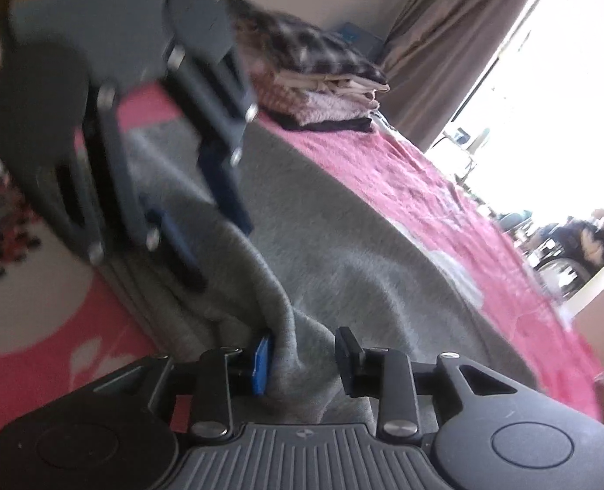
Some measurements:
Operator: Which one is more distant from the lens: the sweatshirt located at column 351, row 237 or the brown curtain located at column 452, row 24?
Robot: the brown curtain
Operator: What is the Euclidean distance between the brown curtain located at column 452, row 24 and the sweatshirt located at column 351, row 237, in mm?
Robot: 1626 mm
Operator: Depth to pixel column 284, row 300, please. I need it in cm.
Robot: 14.8 cm
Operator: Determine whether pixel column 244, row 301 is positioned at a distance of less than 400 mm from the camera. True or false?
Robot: true
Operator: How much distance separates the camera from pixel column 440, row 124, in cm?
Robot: 146.0 cm
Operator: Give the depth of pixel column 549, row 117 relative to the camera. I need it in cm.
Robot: 205.4 cm
